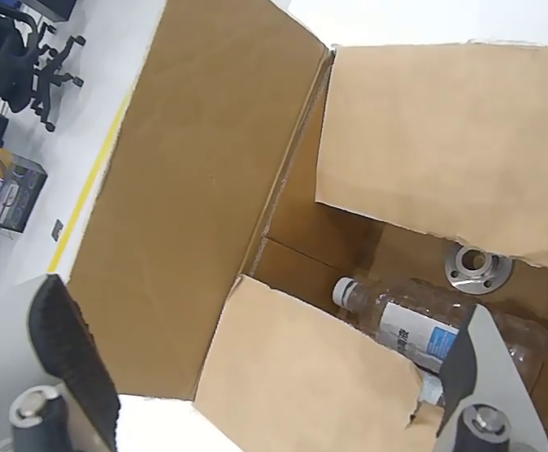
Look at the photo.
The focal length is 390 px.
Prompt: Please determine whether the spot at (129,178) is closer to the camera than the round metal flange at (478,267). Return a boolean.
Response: True

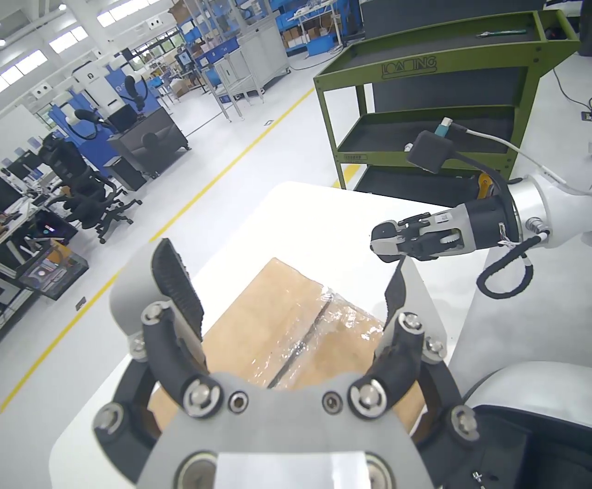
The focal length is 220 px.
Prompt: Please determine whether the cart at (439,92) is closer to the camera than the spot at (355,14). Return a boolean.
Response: True

